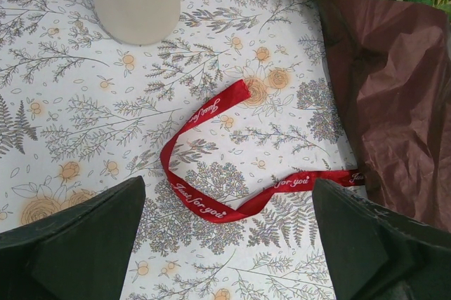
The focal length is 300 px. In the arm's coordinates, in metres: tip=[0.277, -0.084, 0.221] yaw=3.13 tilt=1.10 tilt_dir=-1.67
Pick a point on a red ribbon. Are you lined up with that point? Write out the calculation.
Red ribbon: at (203, 205)
Going straight down, the gripper lands at: (198, 202)
Error right in the picture ~ 0.006 m
Error up in the picture ~ -0.003 m
Picture right, in the arm's axes = (cos(yaw), sin(yaw)) = (cos(3.13), sin(3.13)) = (-1.000, 0.012)
Picture up, in the arm's axes = (-sin(yaw), cos(yaw)) = (-0.012, -1.000)
Move = error right * picture right + error up * picture up = 0.006 * (-1.000, 0.012) + (-0.003) * (-0.012, -1.000) = (-0.006, 0.003) m
Goal = tip + move = (0.277, -0.084) + (-0.006, 0.003) = (0.271, -0.081) m
Distance to move = sqrt((-0.006)**2 + 0.003**2) = 0.007 m
Lined up (within 0.02 m)? 0.007 < 0.02, so yes
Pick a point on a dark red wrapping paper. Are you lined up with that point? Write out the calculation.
Dark red wrapping paper: at (391, 41)
Going straight down, the gripper lands at: (198, 202)
Error right in the picture ~ 0.206 m
Error up in the picture ~ 0.178 m
Picture right, in the arm's axes = (cos(yaw), sin(yaw)) = (cos(3.13), sin(3.13)) = (-1.000, 0.012)
Picture up, in the arm's axes = (-sin(yaw), cos(yaw)) = (-0.012, -1.000)
Move = error right * picture right + error up * picture up = 0.206 * (-1.000, 0.012) + 0.178 * (-0.012, -1.000) = (-0.208, -0.176) m
Goal = tip + move = (0.277, -0.084) + (-0.208, -0.176) = (0.069, -0.260) m
Distance to move = sqrt((-0.208)**2 + (-0.176)**2) = 0.272 m
Lined up (within 0.02 m)? 0.272 >= 0.02, so no
